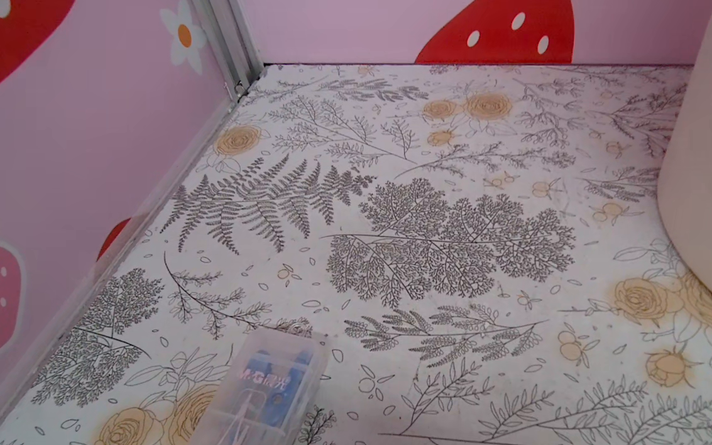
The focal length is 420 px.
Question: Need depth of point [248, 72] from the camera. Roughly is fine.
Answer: 20 in

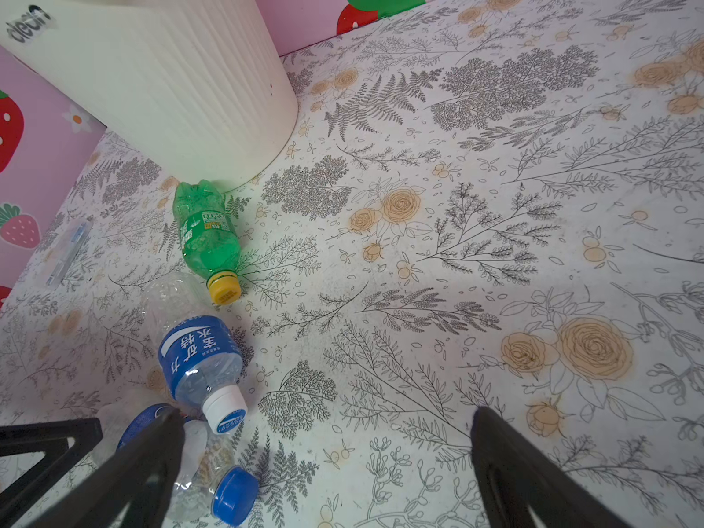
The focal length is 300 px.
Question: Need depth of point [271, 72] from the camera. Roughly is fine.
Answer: 14 in

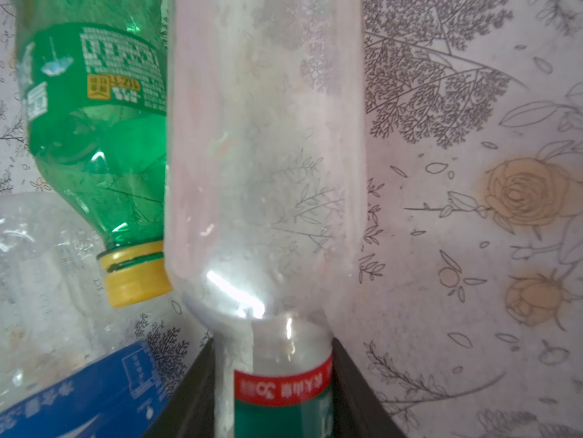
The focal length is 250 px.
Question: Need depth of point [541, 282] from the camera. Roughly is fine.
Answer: 4 in

